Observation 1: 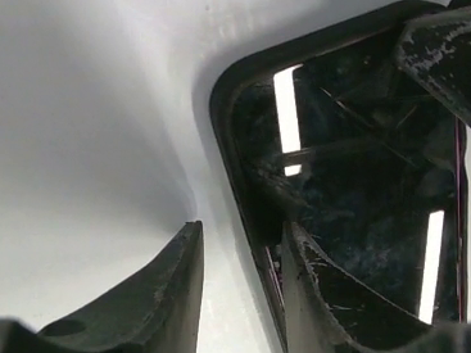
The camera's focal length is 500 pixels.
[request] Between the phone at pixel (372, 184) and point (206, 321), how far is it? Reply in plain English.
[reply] roughly 7 cm
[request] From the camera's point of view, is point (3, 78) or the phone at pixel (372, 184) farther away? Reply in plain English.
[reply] The phone at pixel (372, 184) is more distant.
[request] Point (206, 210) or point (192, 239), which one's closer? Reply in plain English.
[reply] Pretty sure it's point (192, 239).
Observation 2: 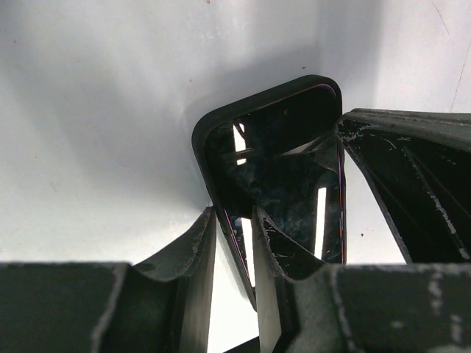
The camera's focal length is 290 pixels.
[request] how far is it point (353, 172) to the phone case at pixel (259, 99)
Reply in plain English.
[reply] Approximately 9 cm.
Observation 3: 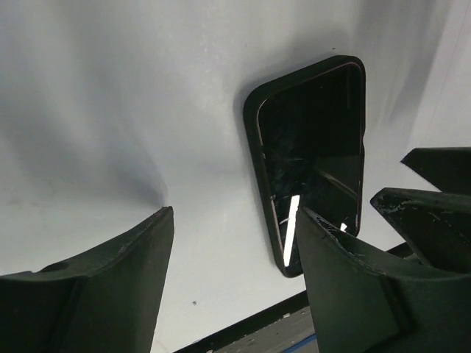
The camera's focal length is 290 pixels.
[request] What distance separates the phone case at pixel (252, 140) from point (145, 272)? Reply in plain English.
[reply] Somewhere around 8 cm.
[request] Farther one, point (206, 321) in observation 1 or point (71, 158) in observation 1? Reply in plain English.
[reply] Point (206, 321) in observation 1 is further.
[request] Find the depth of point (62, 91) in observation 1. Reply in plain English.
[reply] About 12 cm.
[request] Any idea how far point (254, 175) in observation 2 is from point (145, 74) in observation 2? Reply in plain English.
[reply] Roughly 7 cm.
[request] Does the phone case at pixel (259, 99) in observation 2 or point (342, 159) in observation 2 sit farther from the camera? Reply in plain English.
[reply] Point (342, 159) in observation 2 is more distant.
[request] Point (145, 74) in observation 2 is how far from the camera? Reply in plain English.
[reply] Close to 11 cm.
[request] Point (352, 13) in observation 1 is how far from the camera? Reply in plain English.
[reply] The camera is 14 cm from point (352, 13) in observation 1.
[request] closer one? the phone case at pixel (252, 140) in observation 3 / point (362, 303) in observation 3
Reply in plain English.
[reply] Going with point (362, 303) in observation 3.
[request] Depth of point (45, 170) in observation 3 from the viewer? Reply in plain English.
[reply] Point (45, 170) in observation 3 sits about 12 cm away.
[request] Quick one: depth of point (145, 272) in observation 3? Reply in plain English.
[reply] That's 10 cm.
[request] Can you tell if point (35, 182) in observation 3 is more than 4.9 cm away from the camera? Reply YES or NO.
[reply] YES
